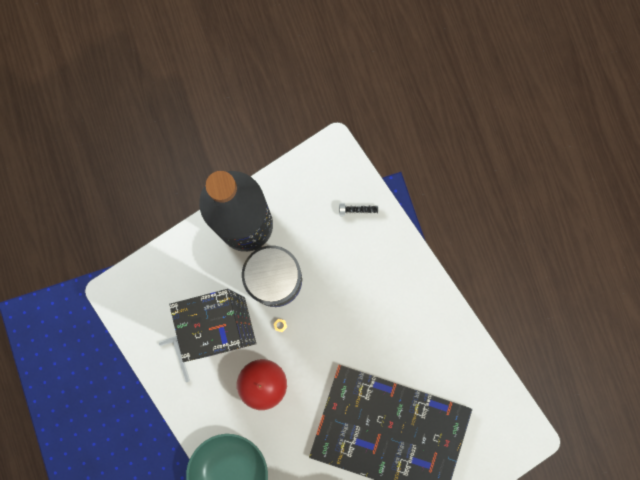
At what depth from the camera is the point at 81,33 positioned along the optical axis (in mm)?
2039

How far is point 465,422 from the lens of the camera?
3.547 ft

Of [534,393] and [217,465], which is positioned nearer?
[217,465]

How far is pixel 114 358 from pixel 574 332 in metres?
1.24

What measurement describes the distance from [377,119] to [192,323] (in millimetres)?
1227

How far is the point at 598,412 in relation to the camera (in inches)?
76.36

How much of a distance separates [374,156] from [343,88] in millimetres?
189

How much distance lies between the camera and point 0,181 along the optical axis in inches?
78.55

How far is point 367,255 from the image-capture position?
3.671ft

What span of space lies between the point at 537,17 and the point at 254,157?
2.619ft

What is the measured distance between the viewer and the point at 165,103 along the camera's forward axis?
2020 mm

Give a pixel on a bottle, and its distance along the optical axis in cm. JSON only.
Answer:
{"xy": [236, 210], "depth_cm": 89.1}

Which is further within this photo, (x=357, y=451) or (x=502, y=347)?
(x=502, y=347)

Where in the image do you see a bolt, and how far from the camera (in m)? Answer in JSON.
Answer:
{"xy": [357, 209], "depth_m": 1.113}

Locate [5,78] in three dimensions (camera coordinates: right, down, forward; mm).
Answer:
(-785, -403, 2025)

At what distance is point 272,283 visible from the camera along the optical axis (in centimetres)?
100.4

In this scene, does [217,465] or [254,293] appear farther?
[217,465]

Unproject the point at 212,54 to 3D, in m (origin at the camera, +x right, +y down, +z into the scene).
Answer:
(-0.270, -0.465, 2.035)

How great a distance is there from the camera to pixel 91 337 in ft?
3.63
